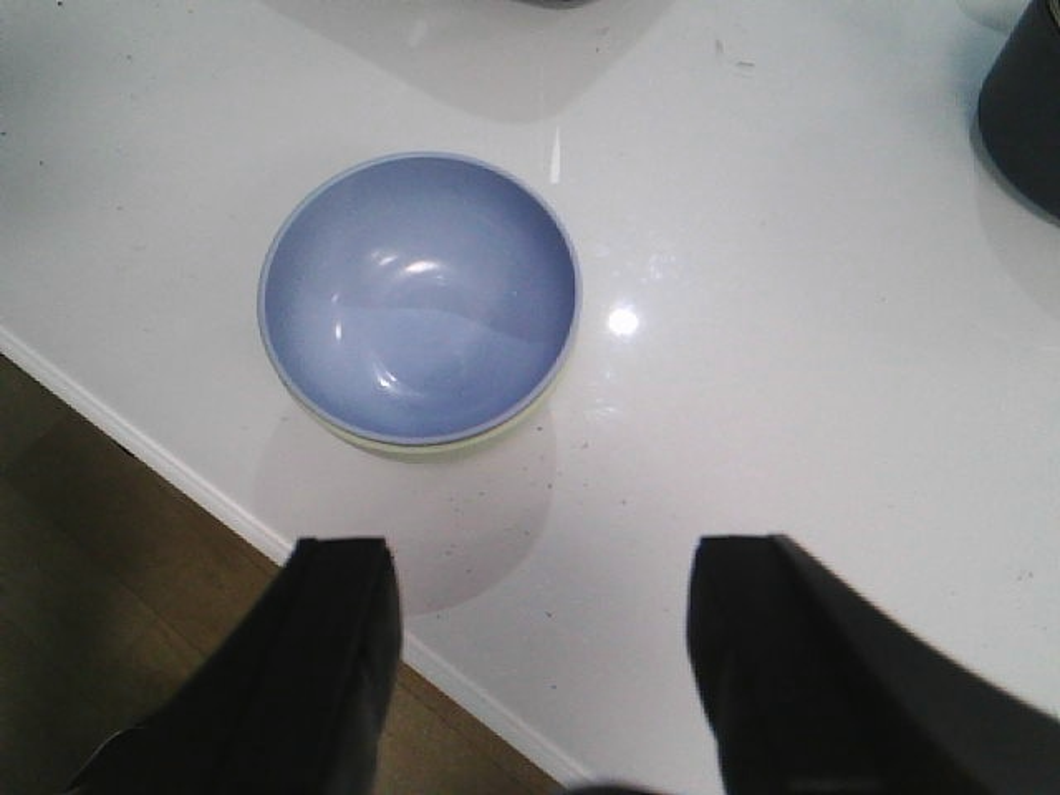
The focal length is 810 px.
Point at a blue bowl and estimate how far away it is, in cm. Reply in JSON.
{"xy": [418, 293], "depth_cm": 39.6}
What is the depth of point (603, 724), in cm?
33.0
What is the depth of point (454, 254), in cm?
39.4
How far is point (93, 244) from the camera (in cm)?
44.2
